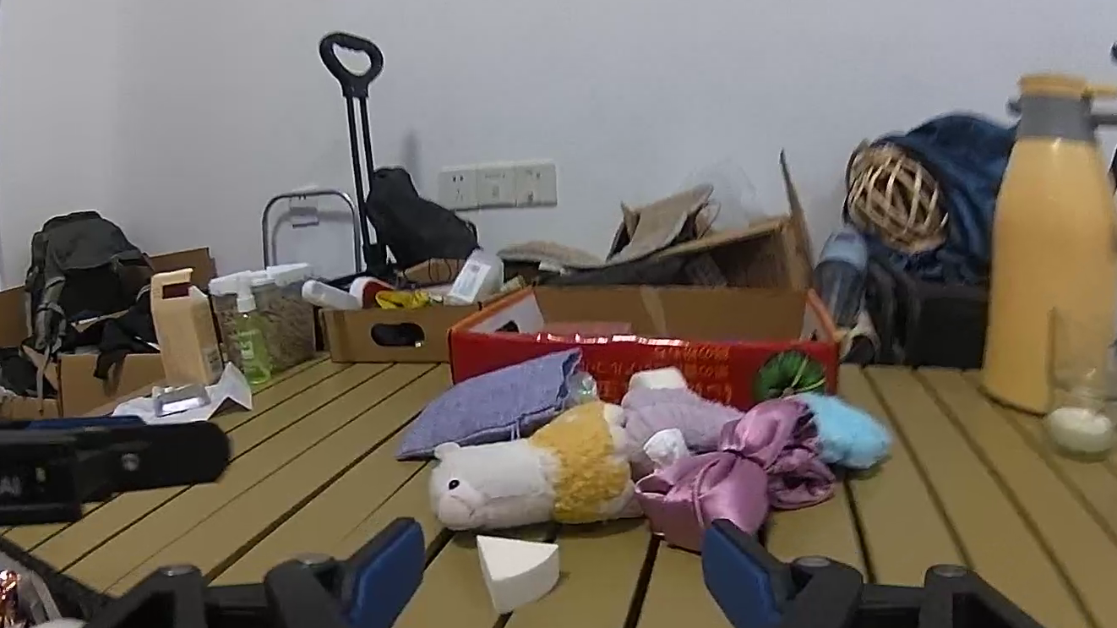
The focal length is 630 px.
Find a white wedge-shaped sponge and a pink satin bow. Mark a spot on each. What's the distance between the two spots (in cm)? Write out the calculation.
White wedge-shaped sponge: at (517, 567), depth ≈ 29.1 cm
Pink satin bow: at (732, 474), depth ≈ 32.7 cm
Gap in the image plane ≈ 11.9 cm
Depth gap = 32.7 - 29.1 = 3.6 cm
Straight-line distance = sqrt(gap in the image plane^2 + depth gap^2) = sqrt(11.9^2 + 3.6^2) = 12.4 cm
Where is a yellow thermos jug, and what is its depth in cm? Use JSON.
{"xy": [1058, 280], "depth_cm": 41.7}
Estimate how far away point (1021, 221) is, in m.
0.440
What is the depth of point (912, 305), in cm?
60.8
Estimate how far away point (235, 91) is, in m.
1.347
